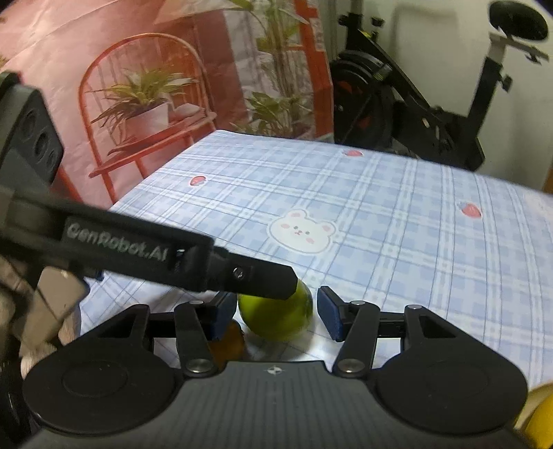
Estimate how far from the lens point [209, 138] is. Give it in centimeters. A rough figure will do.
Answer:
46 cm
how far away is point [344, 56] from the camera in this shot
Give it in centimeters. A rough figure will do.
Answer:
84 cm
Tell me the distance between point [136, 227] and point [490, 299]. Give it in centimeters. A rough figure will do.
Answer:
22 cm
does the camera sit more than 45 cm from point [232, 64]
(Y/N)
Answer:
Y
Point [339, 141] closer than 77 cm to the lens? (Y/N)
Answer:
N
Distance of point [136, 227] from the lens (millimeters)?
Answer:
77 mm
